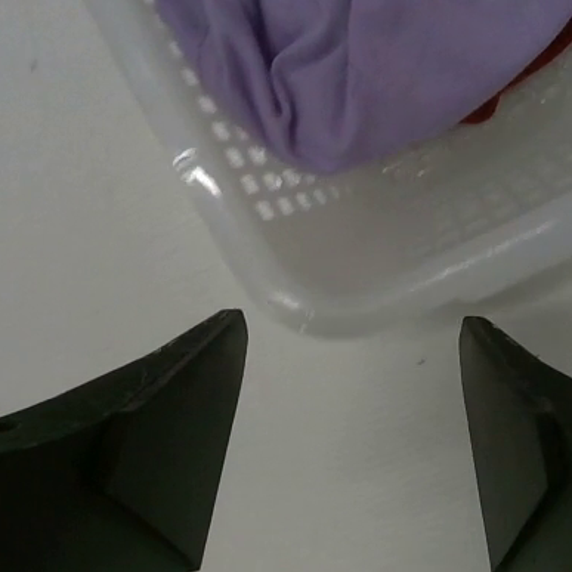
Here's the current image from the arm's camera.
gripper approach offset of the lavender shirt seen at (389, 21) ... 0.090 m
lateral gap from the jaws to the lavender shirt seen at (389, 21) ... 0.010 m to the right
